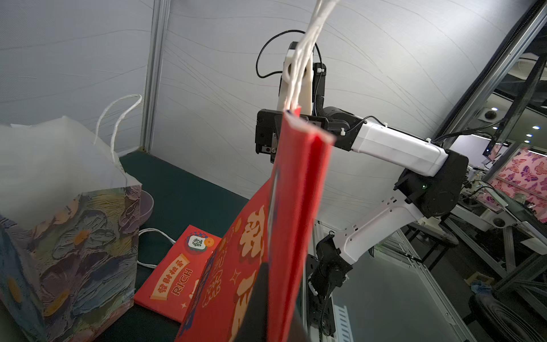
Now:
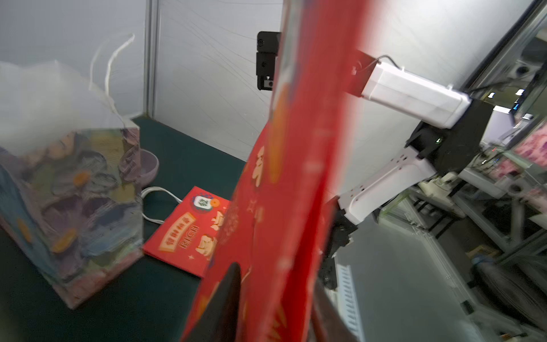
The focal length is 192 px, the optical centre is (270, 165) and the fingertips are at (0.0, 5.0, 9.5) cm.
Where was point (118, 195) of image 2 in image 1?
[115, 249]
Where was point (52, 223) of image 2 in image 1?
[48, 287]
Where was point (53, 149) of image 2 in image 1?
[59, 216]
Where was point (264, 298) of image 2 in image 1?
out of view
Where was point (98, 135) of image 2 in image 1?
[101, 195]
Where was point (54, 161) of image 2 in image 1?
[58, 226]
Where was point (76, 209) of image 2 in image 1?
[73, 269]
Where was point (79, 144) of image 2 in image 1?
[82, 205]
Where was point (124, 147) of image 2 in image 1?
[126, 203]
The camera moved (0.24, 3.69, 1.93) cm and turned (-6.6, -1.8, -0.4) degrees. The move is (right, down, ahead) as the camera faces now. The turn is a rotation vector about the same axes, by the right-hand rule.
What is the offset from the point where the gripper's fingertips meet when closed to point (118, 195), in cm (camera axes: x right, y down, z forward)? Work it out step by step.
Match in image 1: (115, 249)
Lens distortion: small, but non-square pixels can throw off triangulation
Depth by eye ≈ 26.3 cm
Right of the camera ≈ -20.9 cm
Down from the camera ≈ 3.9 cm
From the fingertips = (right, down, depth) − fingertips = (-20.9, 3.9, 26.3) − (0.0, 5.0, 9.5) = (-20.9, -1.1, 16.8) cm
Would closing now pinch that exact spot? no
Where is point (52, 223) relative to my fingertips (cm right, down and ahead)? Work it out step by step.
Match in image 1: (48, 287)
Lens distortion: small, but non-square pixels can throw off triangulation
Depth by eye ≈ 19.9 cm
Right of the camera ≈ -22.7 cm
Down from the camera ≈ 5.7 cm
From the fingertips = (right, down, depth) − fingertips = (-22.7, 5.7, 19.9) − (0.0, 5.0, 9.5) = (-22.7, 0.7, 10.4) cm
Would closing now pinch that exact spot? no
